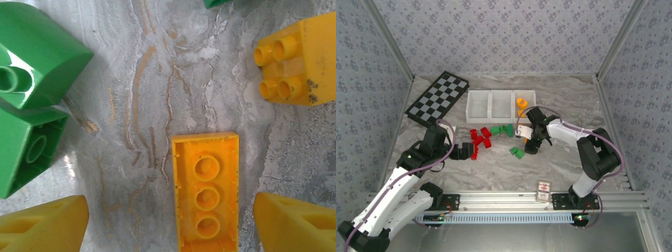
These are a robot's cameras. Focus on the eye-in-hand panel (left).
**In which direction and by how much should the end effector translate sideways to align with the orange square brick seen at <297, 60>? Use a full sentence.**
The left-right offset of the orange square brick seen at <297, 60> with respect to the end effector is 4.8 centimetres to the right.

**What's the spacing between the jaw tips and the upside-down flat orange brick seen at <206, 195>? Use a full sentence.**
From the end effector fingertips to the upside-down flat orange brick seen at <206, 195> it is 2.1 centimetres.

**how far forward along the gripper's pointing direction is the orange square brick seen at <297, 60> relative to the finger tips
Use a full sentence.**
In the pointing direction, the distance still to close between the jaws and the orange square brick seen at <297, 60> is 1.1 centimetres.

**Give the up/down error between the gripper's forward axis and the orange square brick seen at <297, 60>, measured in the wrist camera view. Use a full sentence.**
The gripper's vertical error to the orange square brick seen at <297, 60>, expressed in its own frame, is 6.1 centimetres up.

